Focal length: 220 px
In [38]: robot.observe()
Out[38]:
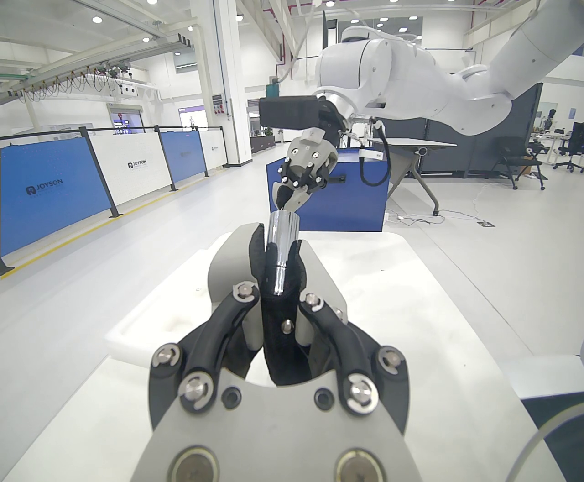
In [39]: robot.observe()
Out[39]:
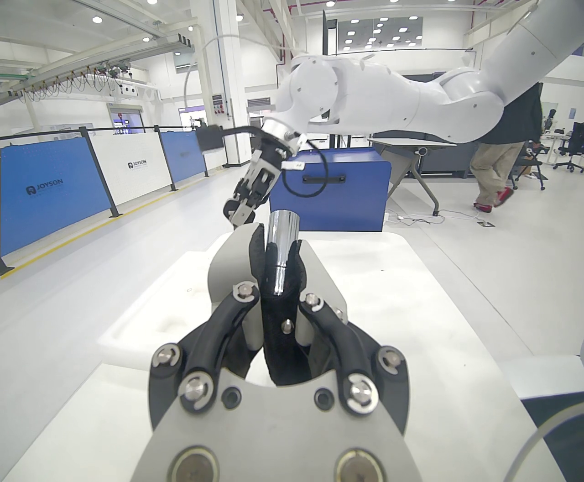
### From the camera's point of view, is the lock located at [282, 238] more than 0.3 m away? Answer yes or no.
no

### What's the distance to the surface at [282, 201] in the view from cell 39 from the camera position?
The camera is 0.79 m from the surface at [282, 201] in the view from cell 39.

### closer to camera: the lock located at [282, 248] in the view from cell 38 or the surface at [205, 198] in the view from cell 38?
It looks like the lock located at [282, 248] in the view from cell 38 is nearer.

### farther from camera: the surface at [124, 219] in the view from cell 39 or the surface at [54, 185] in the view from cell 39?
Looks like the surface at [124, 219] in the view from cell 39.

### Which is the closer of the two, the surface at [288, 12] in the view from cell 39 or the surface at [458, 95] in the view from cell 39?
Looks like the surface at [458, 95] in the view from cell 39.

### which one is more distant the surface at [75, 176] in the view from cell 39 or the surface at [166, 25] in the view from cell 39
The surface at [166, 25] in the view from cell 39 sits farther back.

